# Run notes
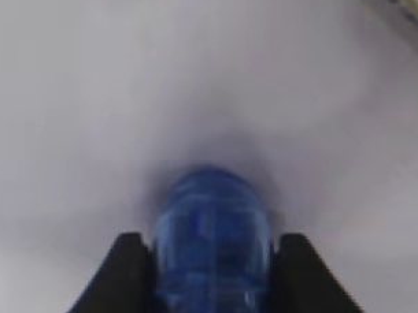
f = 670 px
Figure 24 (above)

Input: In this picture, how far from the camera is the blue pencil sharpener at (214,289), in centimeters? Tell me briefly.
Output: It's 9.6 cm away.
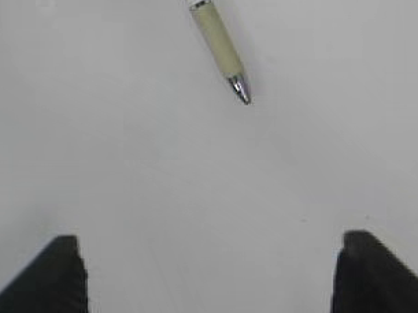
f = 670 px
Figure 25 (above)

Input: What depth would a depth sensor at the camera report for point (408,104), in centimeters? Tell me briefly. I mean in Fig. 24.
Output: Around 11.3 cm.
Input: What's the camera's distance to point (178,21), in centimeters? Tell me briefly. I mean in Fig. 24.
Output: The depth is 10.5 cm.
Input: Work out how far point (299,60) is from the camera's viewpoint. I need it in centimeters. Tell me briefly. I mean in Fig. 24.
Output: That's 10.8 cm.
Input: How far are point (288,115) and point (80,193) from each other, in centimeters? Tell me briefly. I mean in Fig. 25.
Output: Straight line: 11.3 cm.
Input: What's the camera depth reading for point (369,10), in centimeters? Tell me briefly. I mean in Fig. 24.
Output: Looks like 10.3 cm.
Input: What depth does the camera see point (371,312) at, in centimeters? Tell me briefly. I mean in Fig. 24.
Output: About 14.1 cm.
